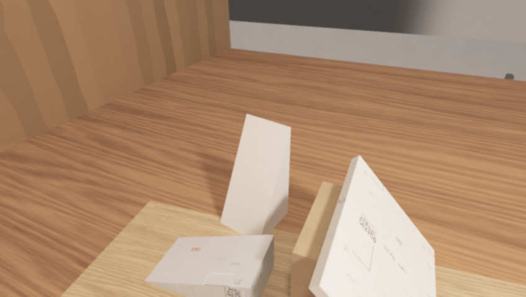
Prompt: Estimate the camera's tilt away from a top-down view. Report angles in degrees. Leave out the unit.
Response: 58

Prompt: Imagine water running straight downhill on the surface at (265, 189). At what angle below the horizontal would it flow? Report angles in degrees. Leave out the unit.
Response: 64

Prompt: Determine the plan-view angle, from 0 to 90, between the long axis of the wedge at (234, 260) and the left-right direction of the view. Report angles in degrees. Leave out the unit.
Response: 20

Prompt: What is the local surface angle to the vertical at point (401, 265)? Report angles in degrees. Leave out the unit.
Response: 43

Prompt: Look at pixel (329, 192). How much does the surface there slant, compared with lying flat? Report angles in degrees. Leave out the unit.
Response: 0

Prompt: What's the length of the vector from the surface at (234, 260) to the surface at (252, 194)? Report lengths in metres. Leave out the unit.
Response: 0.089

